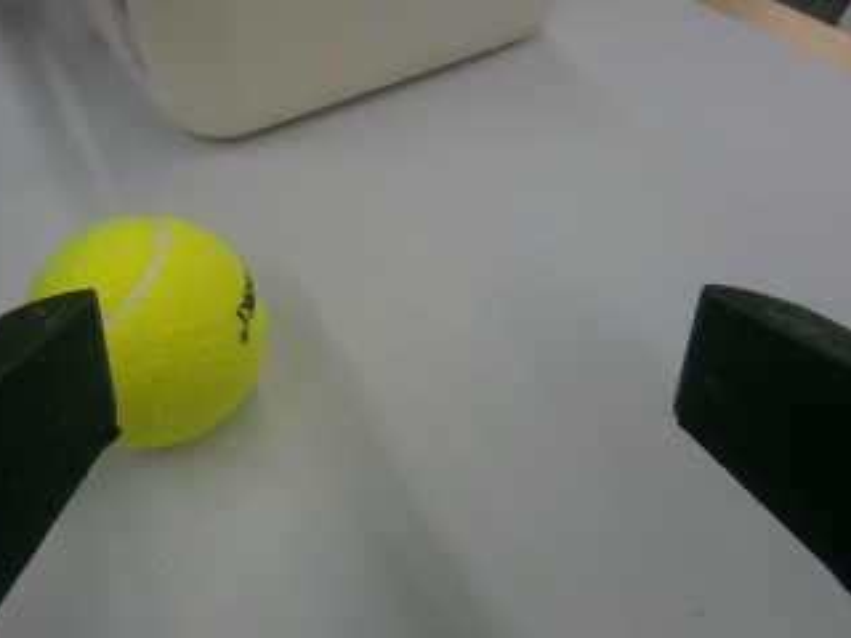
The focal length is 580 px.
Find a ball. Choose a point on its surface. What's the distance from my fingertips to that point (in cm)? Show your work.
Where the fingertips would meet: pixel (398, 352), depth: about 11.2 cm
Ball: pixel (152, 328), depth: about 14.1 cm
Forward = object depth - fingertip depth = 14.1 - 11.2 = 2.9 cm
Right of the fingertips: about -5.8 cm
Down from the fingertips: about -0.4 cm
Total distance = sqrt(forward^2 + right^2 + down^2) = sqrt(2.9^2 + (-5.8)^2 + (-0.4)^2) = 6.5 cm
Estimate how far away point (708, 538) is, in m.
0.17
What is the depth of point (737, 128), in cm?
29.7
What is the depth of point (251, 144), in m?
0.28
